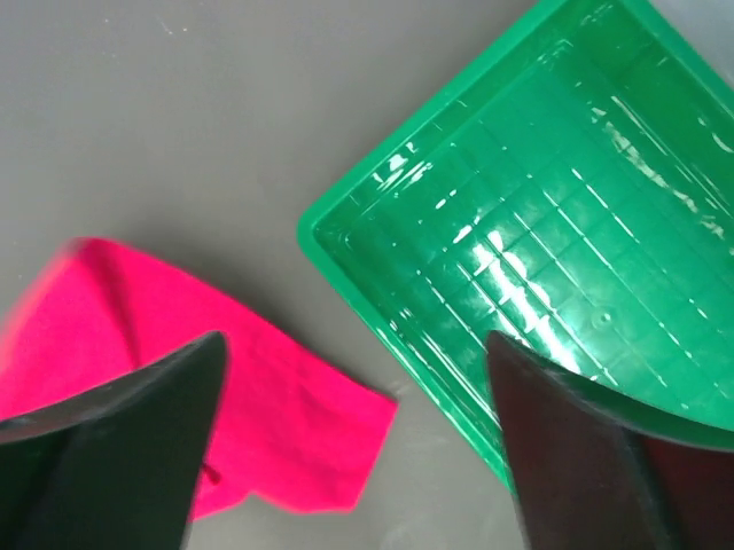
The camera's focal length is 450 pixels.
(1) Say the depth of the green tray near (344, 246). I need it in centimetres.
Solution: ~33.7 cm
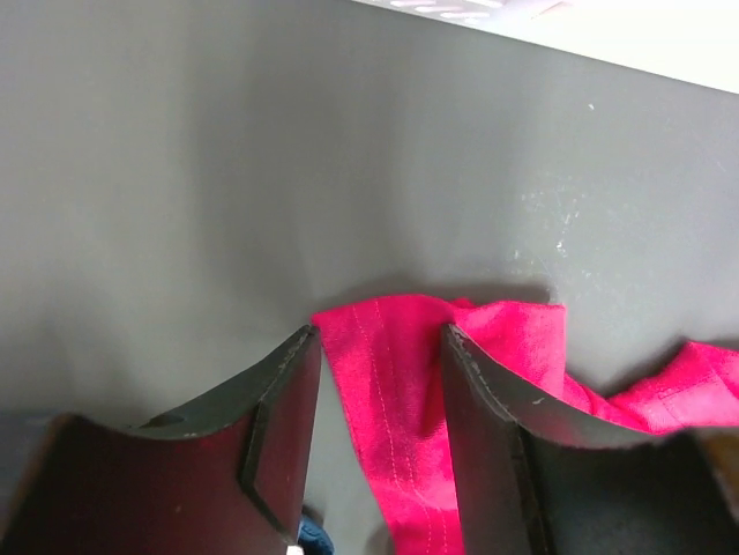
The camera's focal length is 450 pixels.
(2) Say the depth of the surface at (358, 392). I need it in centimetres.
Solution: ~15.2 cm
